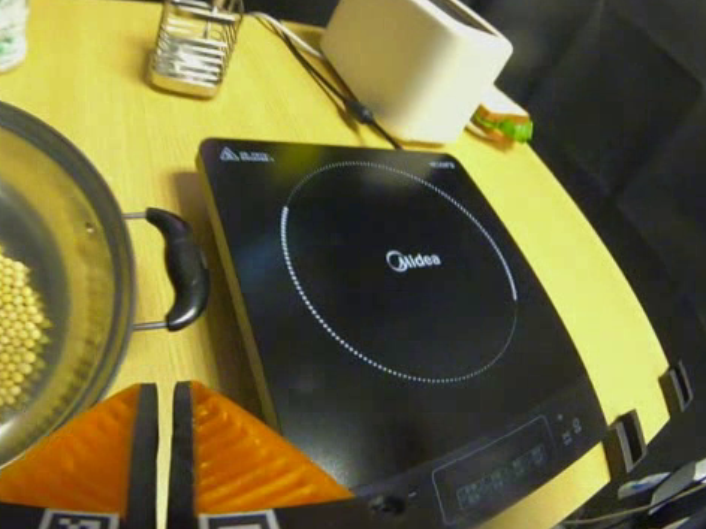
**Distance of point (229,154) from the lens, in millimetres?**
About 319 mm

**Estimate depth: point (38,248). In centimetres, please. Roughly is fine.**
About 23 cm

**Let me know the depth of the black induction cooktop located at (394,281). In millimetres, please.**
About 316 mm

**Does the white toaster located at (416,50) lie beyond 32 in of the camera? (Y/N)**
N

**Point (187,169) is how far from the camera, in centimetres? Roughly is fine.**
About 36 cm

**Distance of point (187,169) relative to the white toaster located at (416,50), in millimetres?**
About 285 mm

